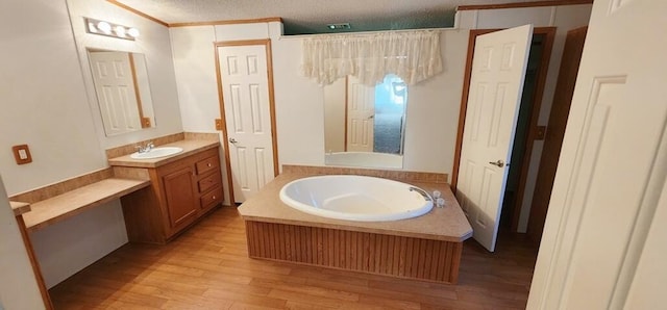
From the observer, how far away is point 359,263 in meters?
2.24

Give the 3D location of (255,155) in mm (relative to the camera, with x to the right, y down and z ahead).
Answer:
(-985, 7, 3318)

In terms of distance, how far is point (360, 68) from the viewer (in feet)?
9.09

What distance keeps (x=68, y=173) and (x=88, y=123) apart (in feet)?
1.48

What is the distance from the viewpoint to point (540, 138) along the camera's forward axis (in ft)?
8.46

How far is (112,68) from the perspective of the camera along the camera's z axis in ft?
8.19

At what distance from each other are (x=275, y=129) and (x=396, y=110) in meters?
1.44

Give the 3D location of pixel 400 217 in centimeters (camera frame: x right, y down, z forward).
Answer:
(55, 52, 215)

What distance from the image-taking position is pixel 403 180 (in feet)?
9.69

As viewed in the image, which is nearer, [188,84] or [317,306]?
[317,306]

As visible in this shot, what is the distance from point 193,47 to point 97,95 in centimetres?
114

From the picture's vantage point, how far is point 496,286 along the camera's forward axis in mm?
2084

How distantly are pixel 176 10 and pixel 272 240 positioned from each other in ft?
7.95

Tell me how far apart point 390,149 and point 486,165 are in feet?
3.23

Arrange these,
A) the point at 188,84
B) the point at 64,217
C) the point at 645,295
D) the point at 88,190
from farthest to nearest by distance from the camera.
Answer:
1. the point at 188,84
2. the point at 88,190
3. the point at 64,217
4. the point at 645,295

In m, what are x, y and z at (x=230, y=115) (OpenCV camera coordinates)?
(-1.27, -0.48, 3.23)

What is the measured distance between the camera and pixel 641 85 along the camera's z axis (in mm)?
407

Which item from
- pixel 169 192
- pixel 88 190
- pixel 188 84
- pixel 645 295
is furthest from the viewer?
pixel 188 84

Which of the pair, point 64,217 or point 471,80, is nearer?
point 64,217

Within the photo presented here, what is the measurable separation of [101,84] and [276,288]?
2412mm

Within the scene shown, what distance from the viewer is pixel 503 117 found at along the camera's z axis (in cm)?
219

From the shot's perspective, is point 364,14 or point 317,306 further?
point 364,14

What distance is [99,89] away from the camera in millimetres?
2373
